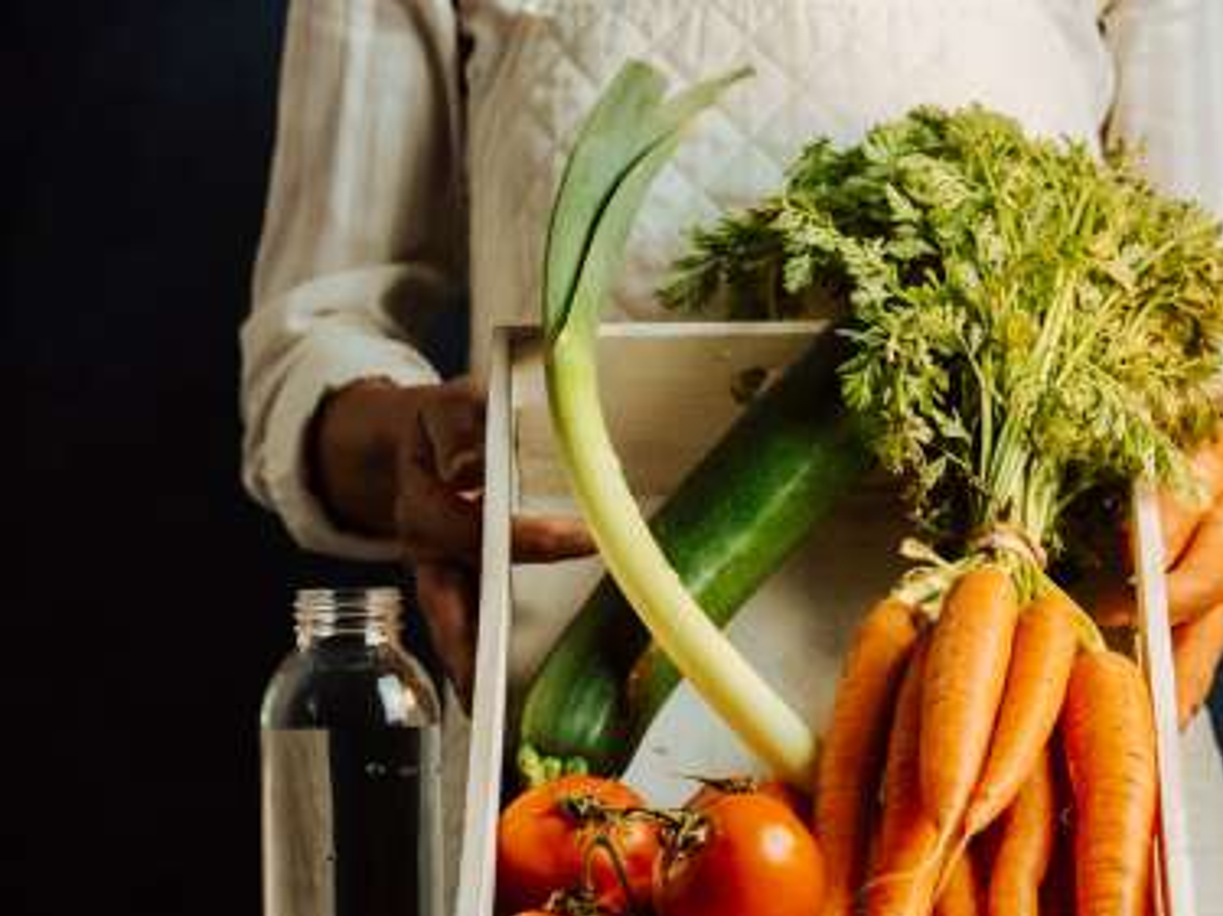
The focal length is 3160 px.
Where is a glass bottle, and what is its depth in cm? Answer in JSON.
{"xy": [353, 849], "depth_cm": 130.3}
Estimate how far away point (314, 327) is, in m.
1.809
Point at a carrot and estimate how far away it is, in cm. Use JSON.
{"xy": [856, 770], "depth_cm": 134.1}
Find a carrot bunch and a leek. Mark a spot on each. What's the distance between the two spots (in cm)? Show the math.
Carrot bunch: at (986, 797), depth: about 132.0 cm
Leek: at (582, 422), depth: about 135.1 cm
Difference across the image: about 23.3 cm
Depth difference = 135.1 - 132.0 = 3.1 cm
Total distance = sqrt(difference across the image^2 + depth difference^2) = sqrt(23.3^2 + 3.1^2) = 23.5 cm
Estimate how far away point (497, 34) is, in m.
1.799
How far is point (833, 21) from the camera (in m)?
1.697
